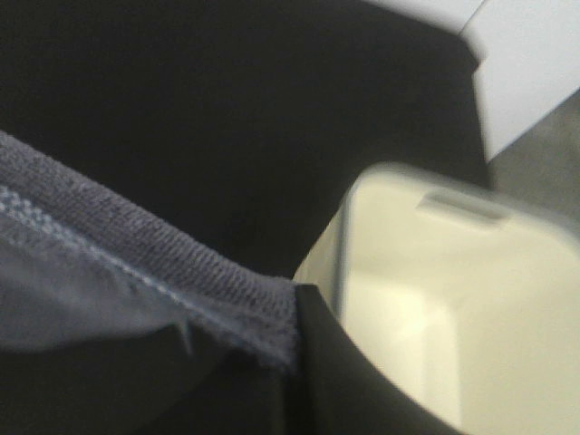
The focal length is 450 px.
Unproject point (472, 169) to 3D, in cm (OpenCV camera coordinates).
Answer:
(25.8, -4.5, 64.6)

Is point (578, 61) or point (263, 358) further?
point (578, 61)

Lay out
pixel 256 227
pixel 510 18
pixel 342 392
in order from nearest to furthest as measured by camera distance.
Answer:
1. pixel 342 392
2. pixel 256 227
3. pixel 510 18

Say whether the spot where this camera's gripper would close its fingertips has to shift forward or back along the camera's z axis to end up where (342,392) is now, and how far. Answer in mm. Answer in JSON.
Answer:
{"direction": "back", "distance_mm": 49}

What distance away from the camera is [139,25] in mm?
596

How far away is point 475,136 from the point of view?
2.246ft

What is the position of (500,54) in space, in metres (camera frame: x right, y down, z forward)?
(0.343, -0.240, 0.746)

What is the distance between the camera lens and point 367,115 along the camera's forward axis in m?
0.64

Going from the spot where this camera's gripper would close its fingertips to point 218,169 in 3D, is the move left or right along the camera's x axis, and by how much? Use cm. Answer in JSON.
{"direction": "left", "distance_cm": 8.2}

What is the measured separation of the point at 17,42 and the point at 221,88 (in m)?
0.23

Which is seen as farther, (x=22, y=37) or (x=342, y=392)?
(x=22, y=37)

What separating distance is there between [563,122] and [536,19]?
111.0 centimetres

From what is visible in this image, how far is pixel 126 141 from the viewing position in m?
0.50

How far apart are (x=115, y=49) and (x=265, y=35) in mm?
212

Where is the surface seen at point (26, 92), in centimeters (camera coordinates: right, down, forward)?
(-28.5, -11.8, 49.6)

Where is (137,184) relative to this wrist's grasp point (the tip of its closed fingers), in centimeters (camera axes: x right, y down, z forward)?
(-16.2, -5.0, 36.0)

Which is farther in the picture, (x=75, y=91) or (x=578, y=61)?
(x=578, y=61)

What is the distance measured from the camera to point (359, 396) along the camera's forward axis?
70 mm

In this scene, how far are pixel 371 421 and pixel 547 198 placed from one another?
1.56 metres

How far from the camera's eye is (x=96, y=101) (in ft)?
1.70

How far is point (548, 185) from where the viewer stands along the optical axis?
144.5cm

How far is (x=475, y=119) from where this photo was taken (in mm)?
707

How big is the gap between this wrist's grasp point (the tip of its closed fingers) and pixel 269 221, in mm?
385

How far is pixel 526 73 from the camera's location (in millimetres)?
770

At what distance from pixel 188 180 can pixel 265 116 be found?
0.470 ft

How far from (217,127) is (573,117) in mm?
1585

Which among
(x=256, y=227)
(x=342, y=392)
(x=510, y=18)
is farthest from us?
(x=510, y=18)
